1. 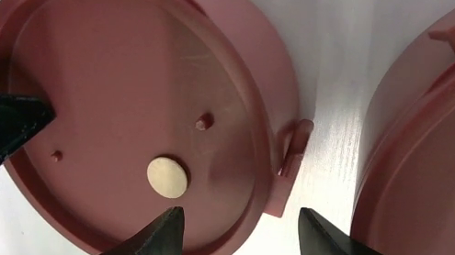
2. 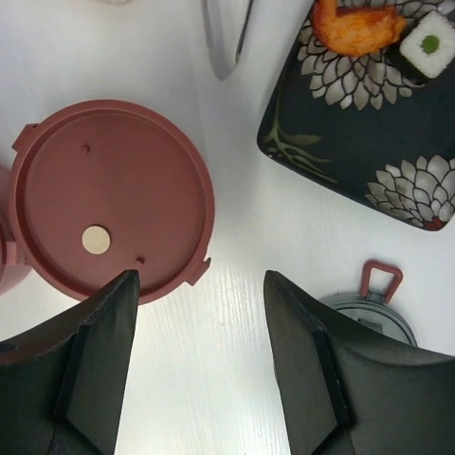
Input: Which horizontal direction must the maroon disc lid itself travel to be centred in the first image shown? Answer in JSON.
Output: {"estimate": "right"}
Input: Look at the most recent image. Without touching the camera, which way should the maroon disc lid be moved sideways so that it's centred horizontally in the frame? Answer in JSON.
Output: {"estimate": "right"}
